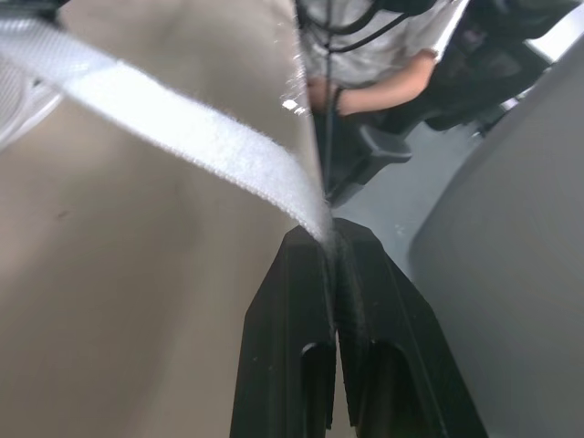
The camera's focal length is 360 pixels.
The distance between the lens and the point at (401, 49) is 86.9 centimeters.
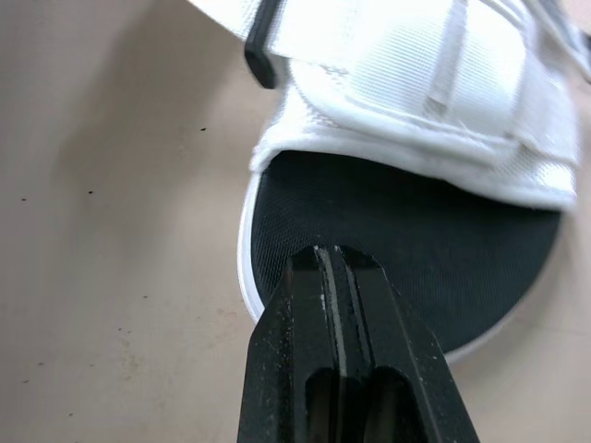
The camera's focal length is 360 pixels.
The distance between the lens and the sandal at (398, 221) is 10.8 centimeters.
